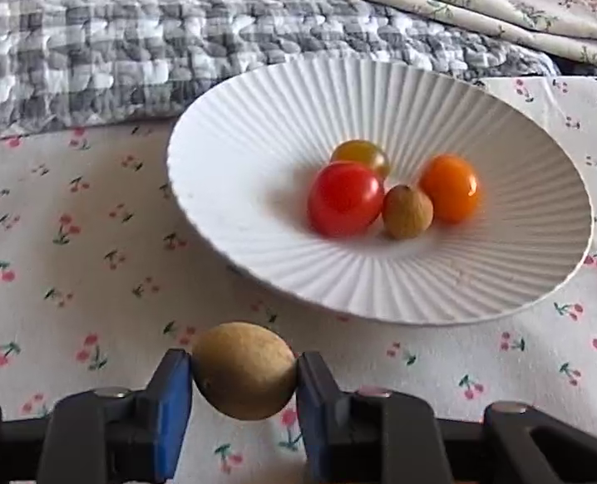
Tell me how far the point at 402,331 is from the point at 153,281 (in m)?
0.116

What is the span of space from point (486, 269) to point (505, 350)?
0.127ft

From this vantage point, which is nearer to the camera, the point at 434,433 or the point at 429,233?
the point at 434,433

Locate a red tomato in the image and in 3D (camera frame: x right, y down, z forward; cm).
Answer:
(342,199), at (2.1, -2.0, 29.7)

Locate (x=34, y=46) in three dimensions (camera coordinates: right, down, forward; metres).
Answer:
(-0.166, -0.125, 0.354)

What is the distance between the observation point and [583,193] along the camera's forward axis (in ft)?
0.971

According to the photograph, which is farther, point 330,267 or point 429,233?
point 429,233

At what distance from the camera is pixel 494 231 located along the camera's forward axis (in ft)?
1.006

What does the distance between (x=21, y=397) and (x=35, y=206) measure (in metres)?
0.119

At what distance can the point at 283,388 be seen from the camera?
0.139 metres

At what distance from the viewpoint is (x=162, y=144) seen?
1.176ft

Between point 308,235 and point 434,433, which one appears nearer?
point 434,433

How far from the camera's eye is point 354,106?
0.369 meters

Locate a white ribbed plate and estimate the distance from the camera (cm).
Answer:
(254, 127), 33.9 cm

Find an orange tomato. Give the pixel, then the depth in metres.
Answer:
(449, 187), 0.309 metres

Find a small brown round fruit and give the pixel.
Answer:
(407,212)

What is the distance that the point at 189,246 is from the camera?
0.297m

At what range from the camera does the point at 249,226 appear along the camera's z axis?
28.2 cm

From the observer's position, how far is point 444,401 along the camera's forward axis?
24.8cm

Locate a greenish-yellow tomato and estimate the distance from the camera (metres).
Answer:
[362,154], 0.327 metres

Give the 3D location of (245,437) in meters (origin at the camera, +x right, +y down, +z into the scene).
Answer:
(-0.019, 0.074, 0.227)

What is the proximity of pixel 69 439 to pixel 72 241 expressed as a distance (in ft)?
0.744
